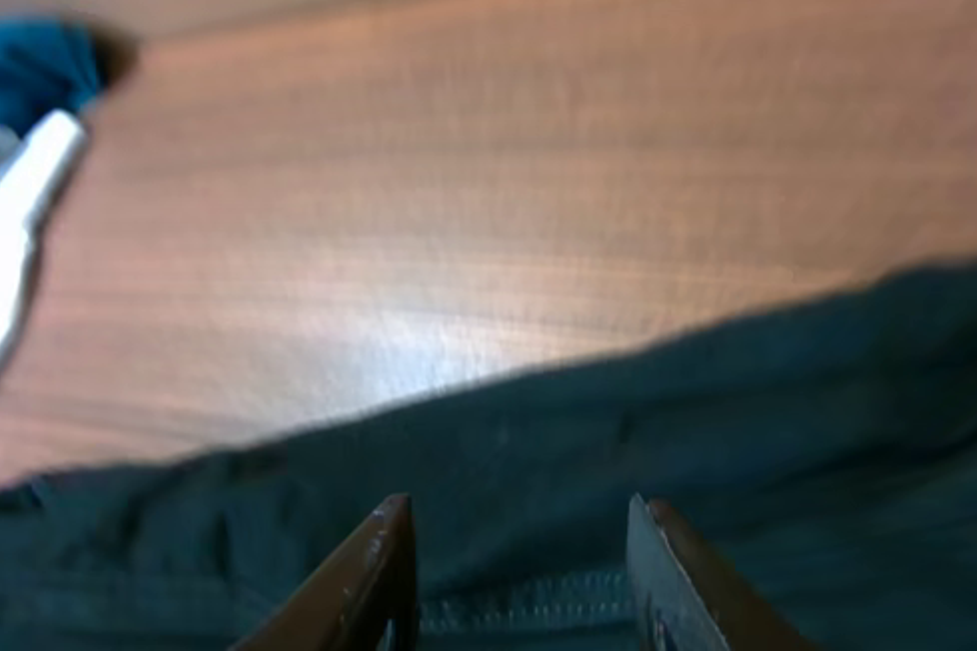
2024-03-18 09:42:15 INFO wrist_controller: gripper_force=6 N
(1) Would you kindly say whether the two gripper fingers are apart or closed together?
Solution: The two gripper fingers are apart, with a clear gap between them.
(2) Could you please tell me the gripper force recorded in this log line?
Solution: The recorded gripper force is 6 N.
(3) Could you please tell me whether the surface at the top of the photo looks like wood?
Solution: Yes, it has a brown, wood-like grain.
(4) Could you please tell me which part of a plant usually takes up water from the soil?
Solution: The roots usually take up water from the soil.
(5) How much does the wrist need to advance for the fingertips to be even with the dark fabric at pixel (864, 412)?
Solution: Approximately 7.7 cm
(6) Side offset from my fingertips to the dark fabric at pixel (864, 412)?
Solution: Right by 9.0 cm
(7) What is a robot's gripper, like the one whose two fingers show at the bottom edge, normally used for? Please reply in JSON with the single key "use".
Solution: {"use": "grasping and holding objects"}
